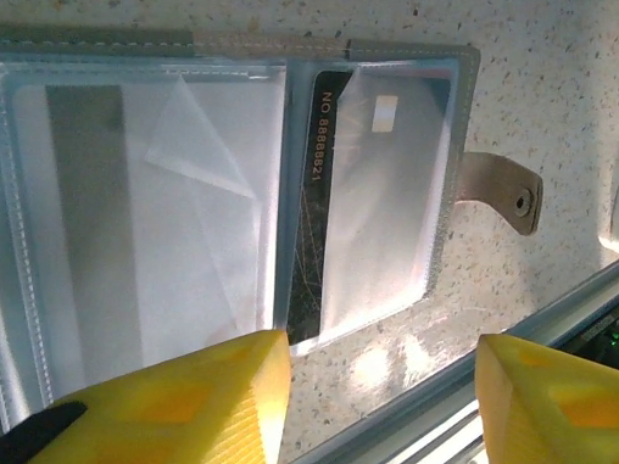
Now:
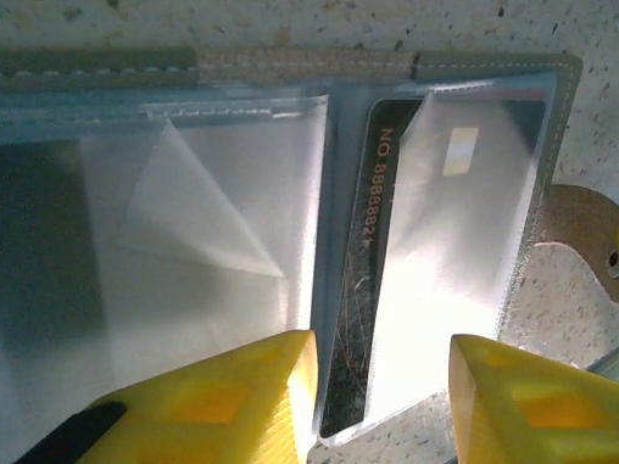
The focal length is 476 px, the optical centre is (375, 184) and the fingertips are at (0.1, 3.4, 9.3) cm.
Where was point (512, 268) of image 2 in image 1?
[437, 218]
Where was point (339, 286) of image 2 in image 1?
[297, 214]
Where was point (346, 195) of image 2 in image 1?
[300, 141]
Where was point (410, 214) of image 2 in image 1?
[348, 160]
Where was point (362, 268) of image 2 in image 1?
[313, 200]
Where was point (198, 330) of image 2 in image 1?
[196, 236]
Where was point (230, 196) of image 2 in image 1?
[220, 134]
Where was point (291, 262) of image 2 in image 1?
[262, 189]
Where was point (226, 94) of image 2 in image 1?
[214, 62]
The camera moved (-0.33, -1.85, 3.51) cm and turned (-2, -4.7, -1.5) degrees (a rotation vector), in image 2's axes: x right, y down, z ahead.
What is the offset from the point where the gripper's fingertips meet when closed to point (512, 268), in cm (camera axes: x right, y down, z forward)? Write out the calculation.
Match in image 1: (437, 218)
Lens distortion: small
Without the rotation = (437, 218) rotated by (2, 4.7, 1.5) degrees = (476, 204)
Shift in y = 204 - 268 = -64 px
Pixels from centre = 204 - 184 = 20 px
Depth = (focal length * move down - pixels from centre * move ahead) / shift = (476 * (-1.85) - 20 * 3.51) / (-64) = (-880.6 - 70.2) / (-64) = -950.8 / (-64) = 14.9 cm
Right of the camera = (x - centre x) * depth / focal length = (512 - 375) * 14.9 / 476 = 4.3 cm
Down from the camera = (y - centre y) * depth / focal length = (268 - 184) * 14.9 / 476 = 2.6 cm
From the fingertips = (right, down, depth) - fingertips = (4.3, 2.6, 14.9) - (0.1, 3.4, 9.3) = (4.2, -0.8, 5.6) cm
Between the fingers? no
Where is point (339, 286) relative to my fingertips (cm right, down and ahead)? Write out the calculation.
Match in image 1: (297, 214)
Lens distortion: small
Without the rotation = (297, 214) rotated by (2, 4.7, 1.5) degrees = (336, 196)
Shift in y = 196 - 286 = -90 px
Pixels from centre = 196 - 184 = 12 px
Depth = (focal length * move down - pixels from centre * move ahead) / shift = (476 * (-1.85) - 12 * 3.51) / (-90) = (-880.6 - 42.12) / (-90) = -922.72 / (-90) = 10.3 cm
Right of the camera = (x - centre x) * depth / focal length = (339 - 375) * 10.3 / 476 = -0.8 cm
Down from the camera = (y - centre y) * depth / focal length = (286 - 184) * 10.3 / 476 = 2.2 cm
From the fingertips = (right, down, depth) - fingertips = (-0.8, 2.2, 10.3) - (0.1, 3.4, 9.3) = (-0.9, -1.2, 1.0) cm
Between the fingers? maybe
